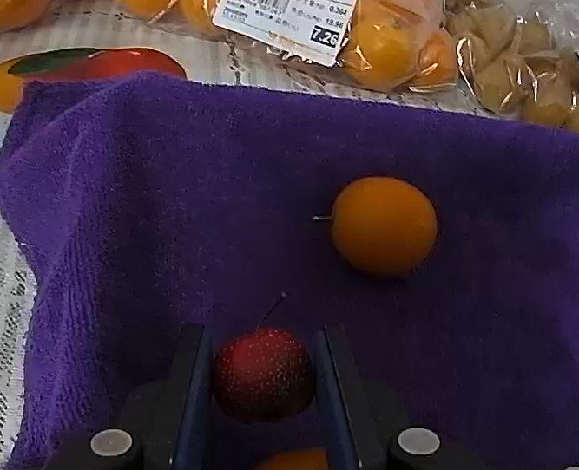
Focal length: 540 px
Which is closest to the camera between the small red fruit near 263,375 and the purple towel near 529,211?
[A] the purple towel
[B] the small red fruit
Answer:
B
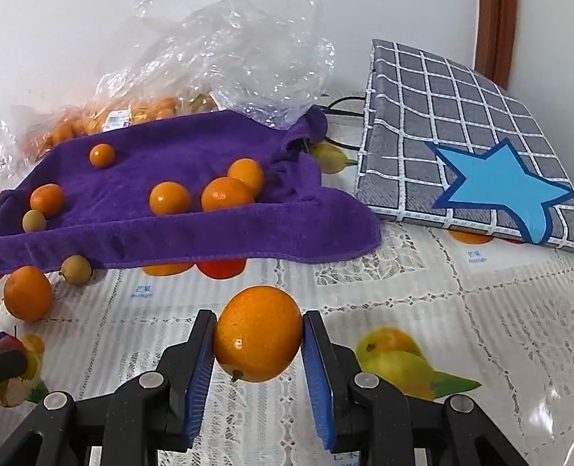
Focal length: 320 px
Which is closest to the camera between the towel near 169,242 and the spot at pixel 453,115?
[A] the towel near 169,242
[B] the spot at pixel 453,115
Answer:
A
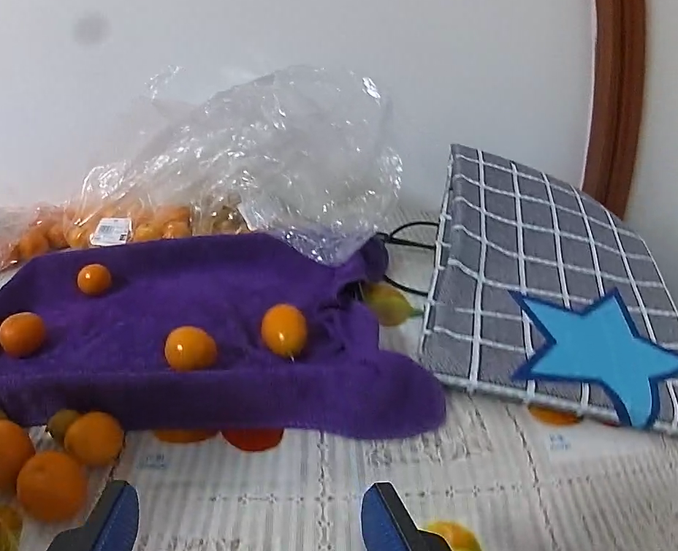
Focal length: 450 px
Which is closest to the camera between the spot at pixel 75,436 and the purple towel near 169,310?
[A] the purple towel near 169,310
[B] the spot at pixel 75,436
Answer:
B
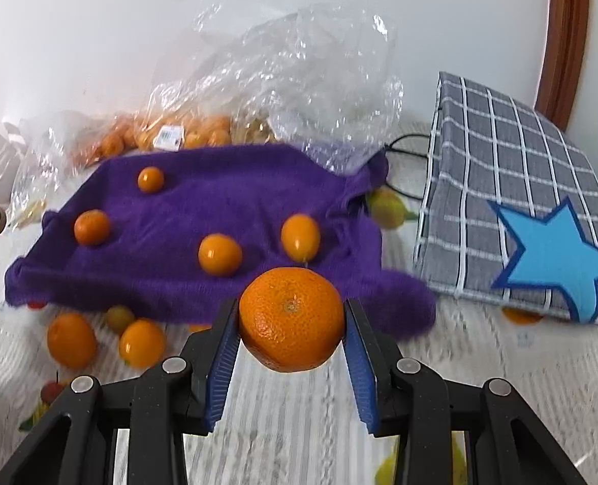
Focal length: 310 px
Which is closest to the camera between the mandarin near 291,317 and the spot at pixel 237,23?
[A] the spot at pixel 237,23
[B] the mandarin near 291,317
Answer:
B
